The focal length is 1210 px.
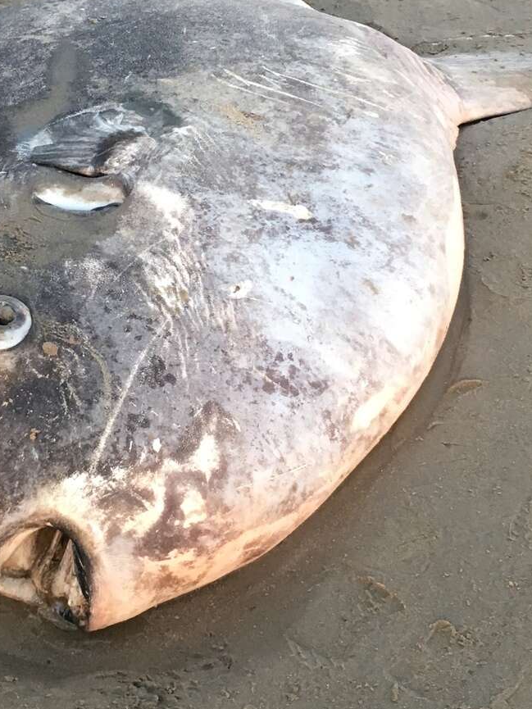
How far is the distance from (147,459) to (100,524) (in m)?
0.16

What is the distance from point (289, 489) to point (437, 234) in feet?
2.79

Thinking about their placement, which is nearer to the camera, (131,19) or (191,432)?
(191,432)

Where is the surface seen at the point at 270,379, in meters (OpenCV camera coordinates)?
(0.01, 0.05, 2.55)

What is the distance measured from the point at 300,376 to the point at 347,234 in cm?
42

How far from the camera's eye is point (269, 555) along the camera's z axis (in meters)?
2.80

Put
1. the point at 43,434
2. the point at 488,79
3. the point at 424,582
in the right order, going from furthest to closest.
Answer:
the point at 488,79 > the point at 424,582 > the point at 43,434

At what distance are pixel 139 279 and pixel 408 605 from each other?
935mm

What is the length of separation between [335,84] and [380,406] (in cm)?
98

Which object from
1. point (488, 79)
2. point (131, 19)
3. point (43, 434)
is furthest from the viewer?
point (488, 79)

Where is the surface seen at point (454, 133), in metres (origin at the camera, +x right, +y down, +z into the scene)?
(0.59, -0.70, 3.85)

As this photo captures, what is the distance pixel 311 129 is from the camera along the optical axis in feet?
9.98

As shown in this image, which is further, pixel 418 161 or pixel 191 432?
pixel 418 161

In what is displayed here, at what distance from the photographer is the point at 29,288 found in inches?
96.5

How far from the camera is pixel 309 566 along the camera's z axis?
2795 mm

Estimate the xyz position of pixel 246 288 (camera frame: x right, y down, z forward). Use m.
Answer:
(-0.04, -0.14, 2.60)

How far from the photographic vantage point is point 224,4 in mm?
3489

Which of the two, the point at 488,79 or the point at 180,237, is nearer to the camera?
the point at 180,237

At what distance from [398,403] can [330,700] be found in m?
0.69

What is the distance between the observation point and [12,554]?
8.00 ft

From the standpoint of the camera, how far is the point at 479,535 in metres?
2.88

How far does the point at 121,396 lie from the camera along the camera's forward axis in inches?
94.3

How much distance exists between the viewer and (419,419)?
313cm
